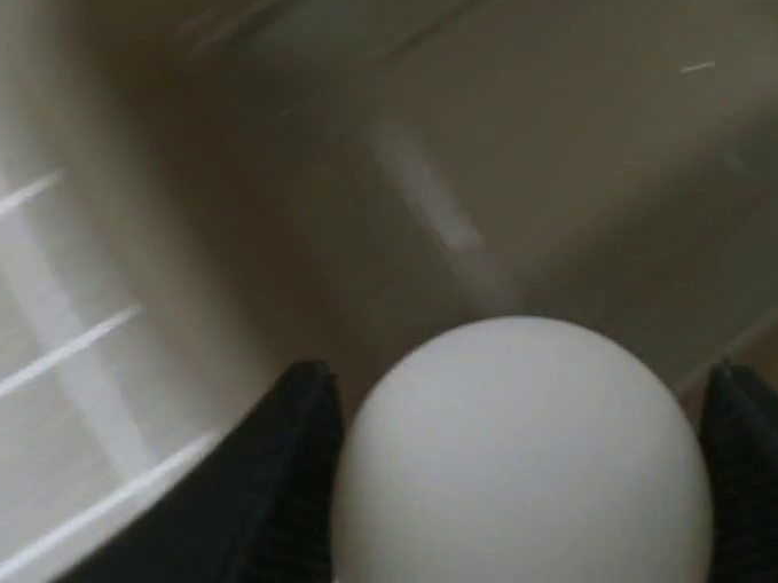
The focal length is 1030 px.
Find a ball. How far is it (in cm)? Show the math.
Pixel: (523, 475)
Opposite edges: (343, 450), (699, 450)
Size in pixels = 699 - 343 = 356 px
Physical size ≈ 3.6 cm
Depth = focal length * physical size / size in pixels = 1030 * 3.6 / 356 = 10.4 cm
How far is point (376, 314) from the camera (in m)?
0.28
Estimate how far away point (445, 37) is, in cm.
28.3
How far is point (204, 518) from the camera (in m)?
0.08
